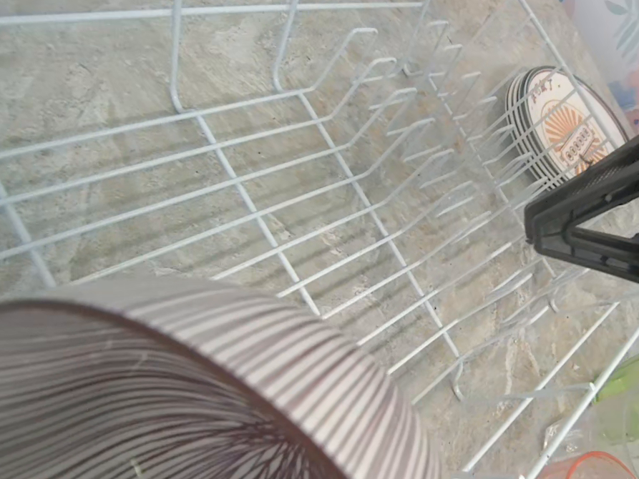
Work out how far point (242,165) is from point (153,176). Give it in centimeters. -> Close to 5.7 cm.
What is the depth value of point (293,365)? Give it in centimeters. -> The camera is 7.2 cm from point (293,365).
What's the z-distance of point (153,176) from the camera? Give it in centimeters. -> Estimated at 34.8 cm.
What distance is there between point (408,131) and point (293,365)? Give it in centimeters. -> That's roughly 38.8 cm.
distance camera point (217,132)
Give it in centimeters. -> 37.8 cm, roughly.
Give me the range from the camera to point (242,165). Give it in centimeters. -> Depth: 37.4 cm.
Which one is deeper in the image, point (418,326) or point (408,131)? -> Point (408,131) sits farther back.
In three-dimensional space, how far apart are point (115,166) and point (217,132)? Give it in centimeters. -> I get 6.9 cm.
